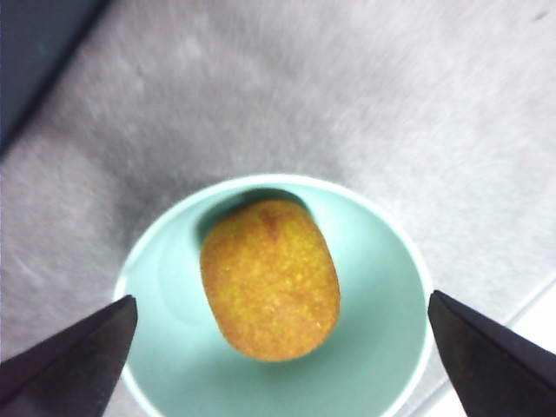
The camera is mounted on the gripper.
Operator: Starting at the gripper's fingertips, how far do you go along each camera axis (x right, y down, z forward) to get to the orange-brown fruit? Answer in meters as x, y, z.
Robot: (-0.007, -0.004, 0.032)
